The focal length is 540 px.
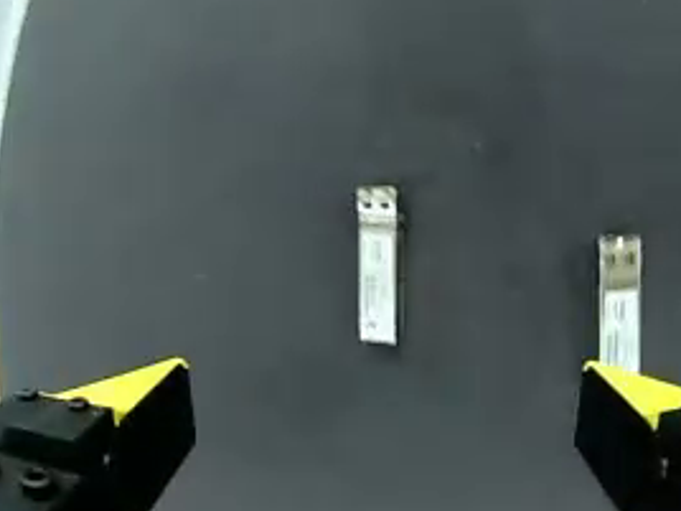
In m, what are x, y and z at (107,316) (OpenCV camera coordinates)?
(-0.123, 0.035, 0.264)

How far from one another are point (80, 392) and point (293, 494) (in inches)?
6.09

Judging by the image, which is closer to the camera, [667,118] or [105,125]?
[667,118]

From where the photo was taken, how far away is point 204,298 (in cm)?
23.4

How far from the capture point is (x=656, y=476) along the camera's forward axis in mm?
64

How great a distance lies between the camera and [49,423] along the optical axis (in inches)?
2.86

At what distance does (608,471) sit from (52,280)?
0.299m

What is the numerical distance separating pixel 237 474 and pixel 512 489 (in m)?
0.123

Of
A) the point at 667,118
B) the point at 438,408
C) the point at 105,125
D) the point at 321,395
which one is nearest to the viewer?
the point at 667,118

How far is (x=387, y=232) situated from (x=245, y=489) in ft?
0.459

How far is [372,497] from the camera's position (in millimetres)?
204

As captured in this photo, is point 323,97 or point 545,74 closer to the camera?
point 545,74

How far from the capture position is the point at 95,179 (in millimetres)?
265

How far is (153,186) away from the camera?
0.806 ft

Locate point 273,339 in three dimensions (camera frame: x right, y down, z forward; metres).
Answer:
(-0.028, 0.035, 0.219)

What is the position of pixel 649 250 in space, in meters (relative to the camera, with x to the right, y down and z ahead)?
(0.102, 0.001, 0.157)

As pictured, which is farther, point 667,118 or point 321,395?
point 321,395

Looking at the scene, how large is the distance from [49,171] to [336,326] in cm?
20.3

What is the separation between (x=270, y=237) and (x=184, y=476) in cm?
13.5

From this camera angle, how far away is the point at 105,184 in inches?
10.28

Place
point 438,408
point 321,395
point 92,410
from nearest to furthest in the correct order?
point 92,410
point 438,408
point 321,395

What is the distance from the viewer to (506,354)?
0.179m

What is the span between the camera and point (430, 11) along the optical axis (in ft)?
0.605
